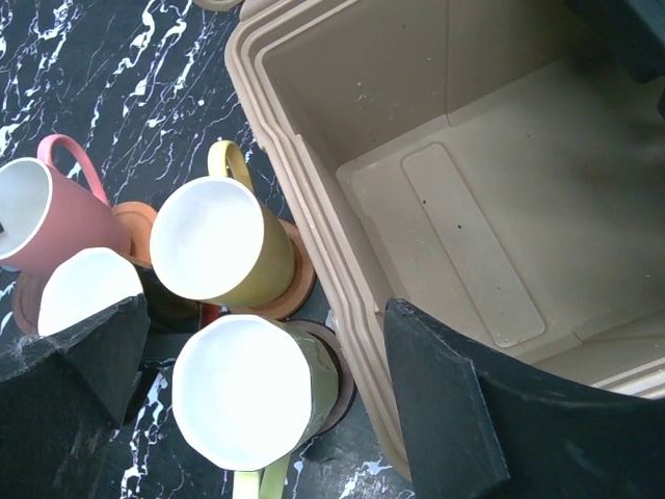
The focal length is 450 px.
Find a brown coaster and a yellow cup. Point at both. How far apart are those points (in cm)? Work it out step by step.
Brown coaster: at (289, 301), depth ≈ 36.3 cm
Yellow cup: at (221, 248), depth ≈ 28.3 cm
Offset in the image plane ≈ 6.0 cm
Depth offset = 36.3 − 28.3 = 8.0 cm
Distance = √(offset in the image plane² + depth offset²) = √(6.0² + 8.0²) = 10.0 cm
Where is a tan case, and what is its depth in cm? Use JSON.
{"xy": [500, 197], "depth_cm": 33.6}
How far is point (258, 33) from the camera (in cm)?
23.1
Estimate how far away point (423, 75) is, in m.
0.301
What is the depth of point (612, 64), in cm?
32.8
